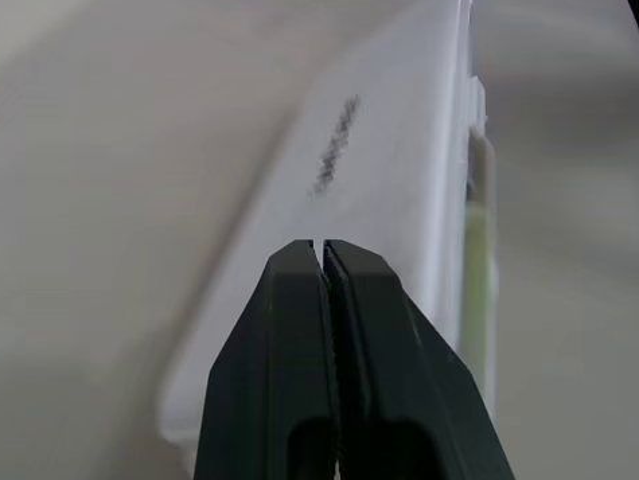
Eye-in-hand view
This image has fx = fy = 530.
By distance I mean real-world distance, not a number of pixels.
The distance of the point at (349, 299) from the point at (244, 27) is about 31 cm.
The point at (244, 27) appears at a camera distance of 34 cm.
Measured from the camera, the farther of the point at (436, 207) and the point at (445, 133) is the point at (445, 133).
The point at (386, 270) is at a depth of 8 cm.
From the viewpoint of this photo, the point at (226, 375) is 6 cm away.
